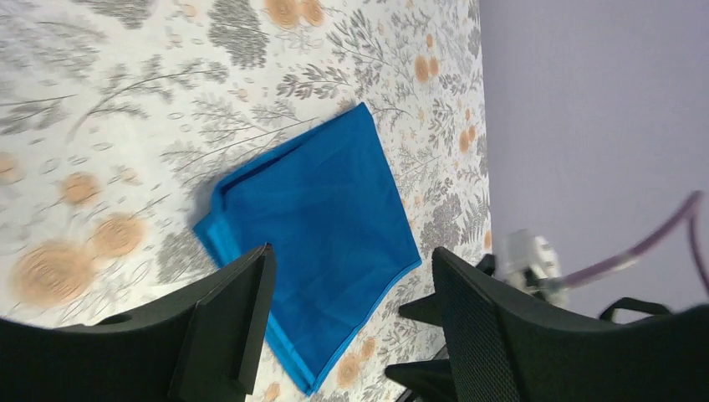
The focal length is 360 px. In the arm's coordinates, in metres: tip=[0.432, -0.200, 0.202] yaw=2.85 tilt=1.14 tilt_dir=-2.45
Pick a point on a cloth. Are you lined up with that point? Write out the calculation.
Cloth: pixel (308, 200)
Going straight down, the gripper lands at: (162, 226)
Gap right in the picture ≈ 0.144 m
Gap up in the picture ≈ 0.020 m
Picture right, in the arm's axes = (cos(yaw), sin(yaw)) = (cos(2.85), sin(2.85)) = (-0.958, 0.287)
Picture up, in the arm's axes = (-sin(yaw), cos(yaw)) = (-0.287, -0.958)
Move = gap right × picture right + gap up × picture up = 0.144 × (-0.958, 0.287) + 0.020 × (-0.287, -0.958) = (-0.144, 0.022) m
New position = tip + move = (0.432, -0.200) + (-0.144, 0.022) = (0.288, -0.178) m
Length of the move = √((-0.144)² + 0.022²) = 0.146 m
Lined up (within 0.02 m)? 0.146 ≥ 0.02, so no
